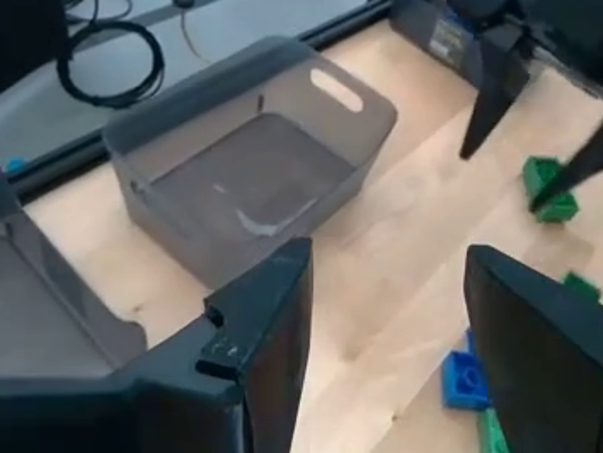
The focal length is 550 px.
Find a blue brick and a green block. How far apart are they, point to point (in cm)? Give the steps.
Blue brick: pixel (464, 377), depth: about 37.4 cm
Green block: pixel (535, 164), depth: about 53.7 cm
Offset across the image: about 18.3 cm
Depth offset = 53.7 - 37.4 = 16.3 cm
Total distance = sqrt(offset across the image^2 + depth offset^2) = sqrt(18.3^2 + 16.3^2) = 24.5 cm
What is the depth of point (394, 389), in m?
0.380
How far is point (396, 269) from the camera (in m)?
0.446
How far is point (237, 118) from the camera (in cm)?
50.2
